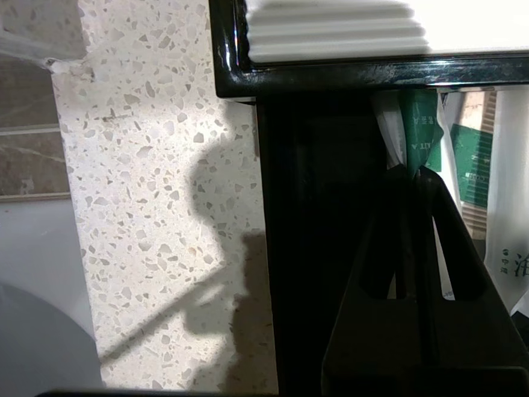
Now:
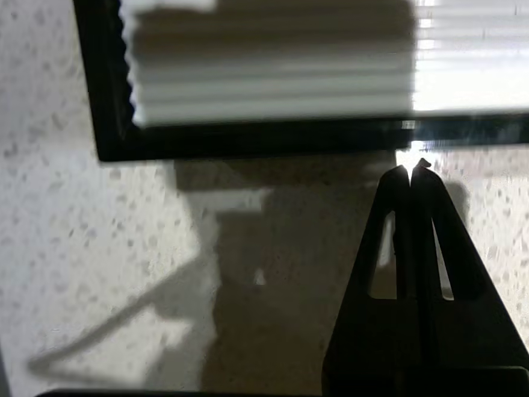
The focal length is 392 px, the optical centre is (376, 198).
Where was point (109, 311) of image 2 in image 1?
[188, 270]
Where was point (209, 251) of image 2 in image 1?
hidden
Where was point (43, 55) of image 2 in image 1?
[141, 28]
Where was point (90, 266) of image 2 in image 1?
[172, 226]
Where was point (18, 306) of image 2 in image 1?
[107, 263]
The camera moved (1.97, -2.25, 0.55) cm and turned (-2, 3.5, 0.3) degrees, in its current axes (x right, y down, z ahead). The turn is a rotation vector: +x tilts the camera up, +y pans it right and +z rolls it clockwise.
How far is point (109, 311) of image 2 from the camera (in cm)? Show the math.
In image 1: (188, 270)
Lens distortion: small
Without the rotation = (188, 270) rotated by (2, -3.5, -0.3) degrees = (159, 259)
Disparity in y = 259 - 311 = -52 px
Pixels from centre = 259 - 198 = 61 px
Depth = (focal length * move down - pixels from centre * move ahead) / disparity = (392 * (-2.25) - 61 * 0.55) / (-52) = (-882 - 33.55) / (-52) = -915.55 / (-52) = 17.6 cm
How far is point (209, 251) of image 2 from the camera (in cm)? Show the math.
In image 1: hidden, so can't triangulate
Estimated depth ≈ 17.1 cm
